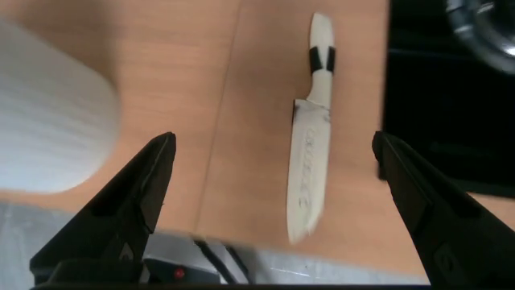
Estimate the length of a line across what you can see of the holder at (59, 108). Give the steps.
True size ~ 16.5 cm
Edge pixels: (59, 51), (59, 191)
Size in the image = 191 - 51 = 140 px
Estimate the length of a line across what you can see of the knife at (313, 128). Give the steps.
True size ~ 4.6 cm
Edge pixels: (292, 126), (330, 130)
Size in the image = sqrt((330 - 292)**2 + (130 - 126)**2) = 38 px
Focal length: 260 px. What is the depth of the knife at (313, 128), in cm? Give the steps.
Depth = focal length * true size / size in the image = 260 * 4.6 / 38 = 31.5 cm
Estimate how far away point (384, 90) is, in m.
0.340
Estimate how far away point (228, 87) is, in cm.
36.0
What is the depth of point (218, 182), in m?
0.327
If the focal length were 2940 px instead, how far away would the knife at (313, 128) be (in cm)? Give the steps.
Depth = focal length * true size / size in the image = 2940 * 4.6 / 38 = 355.9 cm
